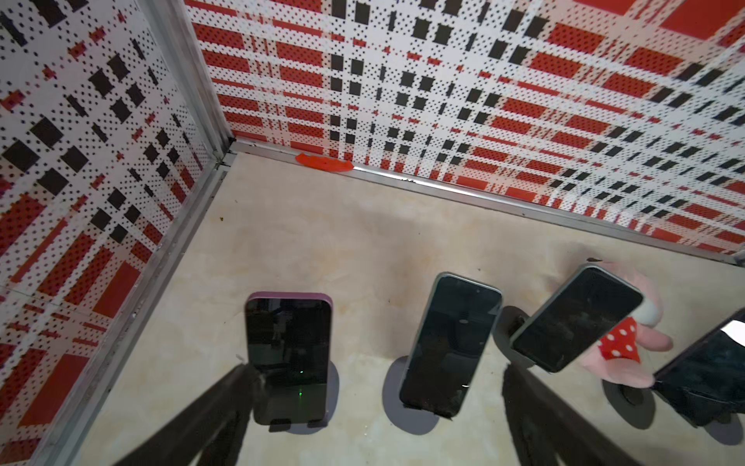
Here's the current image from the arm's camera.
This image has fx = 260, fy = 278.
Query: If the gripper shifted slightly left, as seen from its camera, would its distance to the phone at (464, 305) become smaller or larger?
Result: larger
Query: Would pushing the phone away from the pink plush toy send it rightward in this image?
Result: no
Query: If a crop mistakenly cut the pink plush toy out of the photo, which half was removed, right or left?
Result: right
